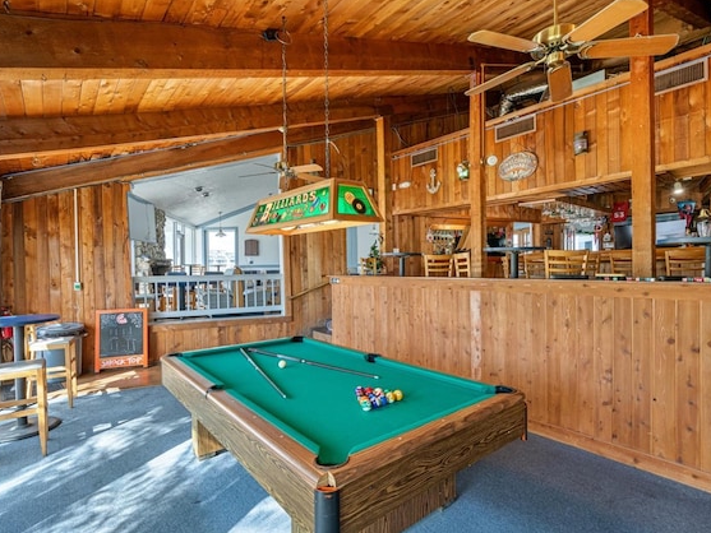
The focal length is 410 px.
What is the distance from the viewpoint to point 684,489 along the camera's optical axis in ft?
8.43

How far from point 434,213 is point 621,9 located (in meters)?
5.36

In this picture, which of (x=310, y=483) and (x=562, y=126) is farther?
(x=562, y=126)

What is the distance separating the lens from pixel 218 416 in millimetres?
2019

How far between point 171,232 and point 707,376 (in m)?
14.0

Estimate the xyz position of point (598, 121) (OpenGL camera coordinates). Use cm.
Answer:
(274, 164, -454)

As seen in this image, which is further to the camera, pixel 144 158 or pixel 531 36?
pixel 144 158

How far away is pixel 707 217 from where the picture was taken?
3854 millimetres

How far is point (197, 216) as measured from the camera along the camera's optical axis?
13.9 m

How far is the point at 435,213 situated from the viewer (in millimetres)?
7386

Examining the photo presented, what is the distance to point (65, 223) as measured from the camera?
577 centimetres

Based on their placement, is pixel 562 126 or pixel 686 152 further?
pixel 562 126

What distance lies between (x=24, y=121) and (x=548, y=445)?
5.50 meters

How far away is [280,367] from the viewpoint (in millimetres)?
2781

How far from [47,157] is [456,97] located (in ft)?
20.7

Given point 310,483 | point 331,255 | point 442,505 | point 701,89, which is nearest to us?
point 310,483

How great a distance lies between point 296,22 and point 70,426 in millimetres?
4075

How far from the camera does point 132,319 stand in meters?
5.97

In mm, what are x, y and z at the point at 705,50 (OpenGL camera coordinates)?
(3304, 2042, -3753)

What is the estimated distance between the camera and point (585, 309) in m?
3.18

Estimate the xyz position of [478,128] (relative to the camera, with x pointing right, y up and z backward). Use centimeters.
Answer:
(145, 164, -480)

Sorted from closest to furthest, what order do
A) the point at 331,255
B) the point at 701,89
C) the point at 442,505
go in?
1. the point at 442,505
2. the point at 701,89
3. the point at 331,255

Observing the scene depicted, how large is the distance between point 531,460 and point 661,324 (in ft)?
4.36
